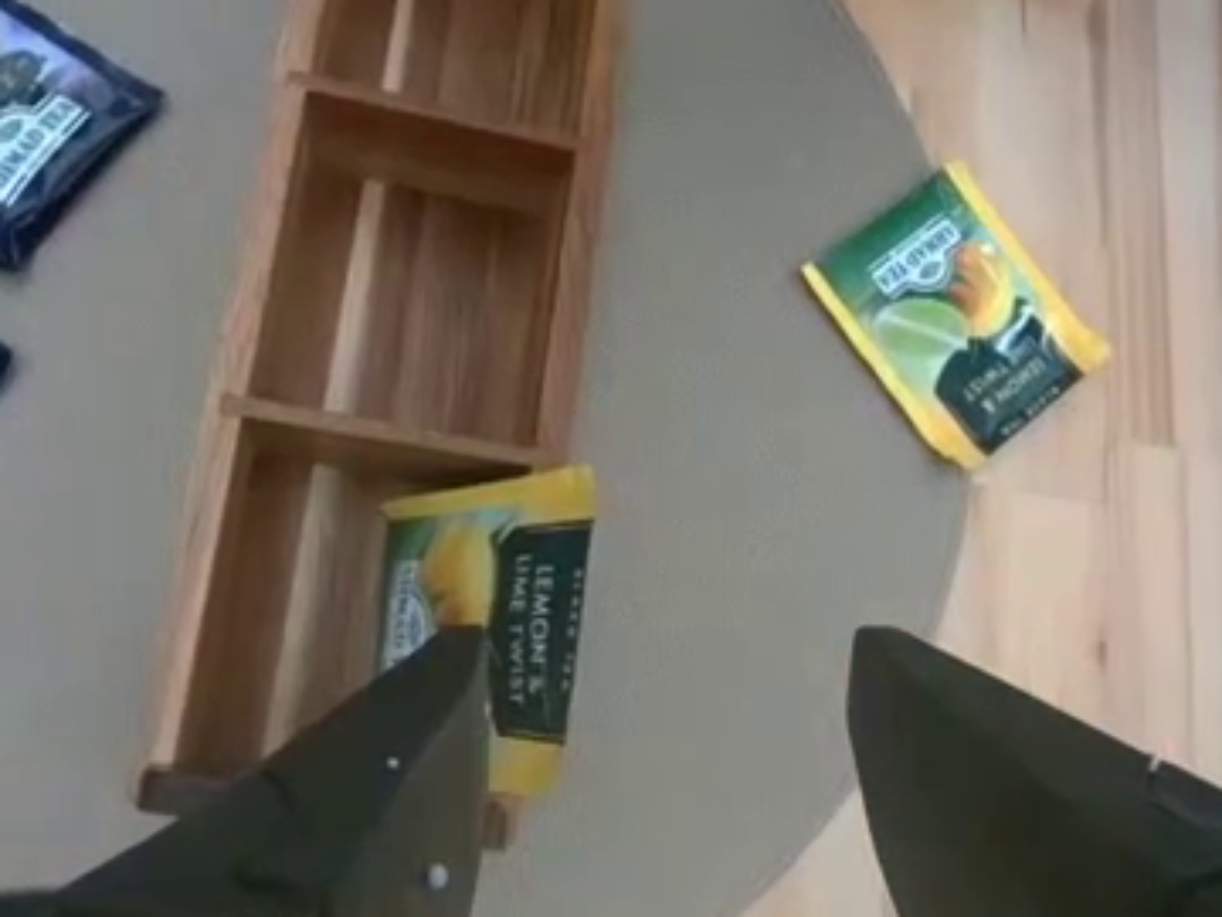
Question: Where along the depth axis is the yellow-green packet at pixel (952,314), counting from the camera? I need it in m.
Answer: 0.323 metres.

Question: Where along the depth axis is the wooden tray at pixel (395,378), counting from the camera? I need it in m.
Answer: 0.284 metres.

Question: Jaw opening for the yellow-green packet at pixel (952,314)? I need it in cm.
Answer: 7.3 centimetres.

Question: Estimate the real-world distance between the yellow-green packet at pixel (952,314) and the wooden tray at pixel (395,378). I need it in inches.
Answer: 6.4 inches.

